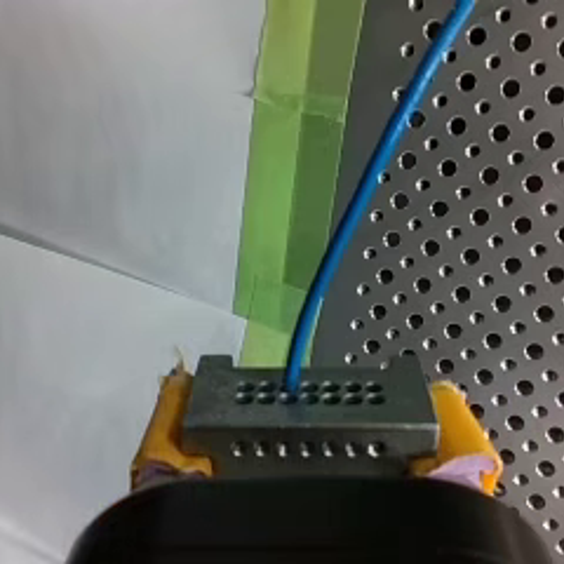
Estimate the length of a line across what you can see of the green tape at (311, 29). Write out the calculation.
Physical span ≈ 4.7 cm
Edge pixels: (251, 175), (334, 187)
Span in the image = √((334 − 251)² + (187 − 175)²) = 84 px
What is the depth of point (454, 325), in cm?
36.7
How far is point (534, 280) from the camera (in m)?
0.34
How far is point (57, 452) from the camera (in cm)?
50.5
